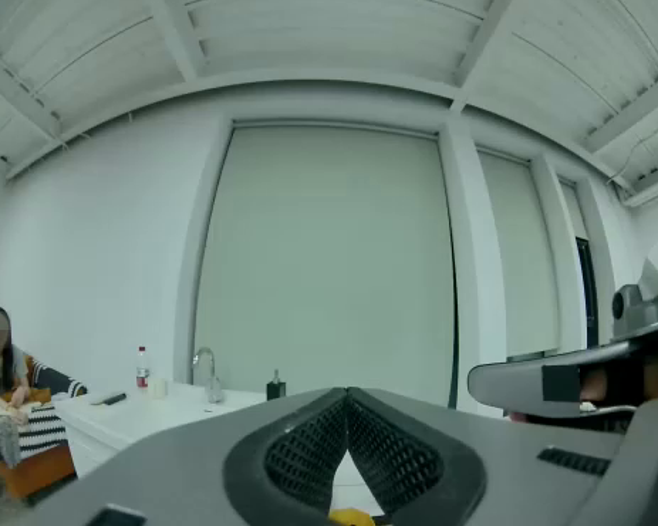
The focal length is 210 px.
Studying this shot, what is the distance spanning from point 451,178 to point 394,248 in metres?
0.778

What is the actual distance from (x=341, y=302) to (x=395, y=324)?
37.9 cm

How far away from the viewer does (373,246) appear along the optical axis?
1.400m

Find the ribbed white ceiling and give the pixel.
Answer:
[319, 22]

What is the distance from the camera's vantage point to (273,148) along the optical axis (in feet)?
5.093

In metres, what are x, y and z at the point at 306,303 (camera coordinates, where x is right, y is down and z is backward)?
(-0.139, 0.243, -1.275)

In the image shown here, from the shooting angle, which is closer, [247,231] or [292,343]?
[292,343]

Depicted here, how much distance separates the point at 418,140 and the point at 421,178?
434 millimetres

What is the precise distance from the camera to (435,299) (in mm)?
1347

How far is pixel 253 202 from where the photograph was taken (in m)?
1.423

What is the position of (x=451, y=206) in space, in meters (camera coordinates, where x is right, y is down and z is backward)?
(0.926, -0.450, -1.490)

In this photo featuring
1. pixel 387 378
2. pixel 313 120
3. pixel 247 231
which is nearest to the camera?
pixel 387 378

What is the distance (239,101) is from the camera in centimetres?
145.5

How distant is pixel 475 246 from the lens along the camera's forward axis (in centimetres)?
123.6

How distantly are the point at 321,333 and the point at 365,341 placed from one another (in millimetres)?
278

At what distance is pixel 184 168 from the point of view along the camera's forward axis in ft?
4.198

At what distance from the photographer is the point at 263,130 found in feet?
5.244

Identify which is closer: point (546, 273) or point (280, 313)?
point (280, 313)
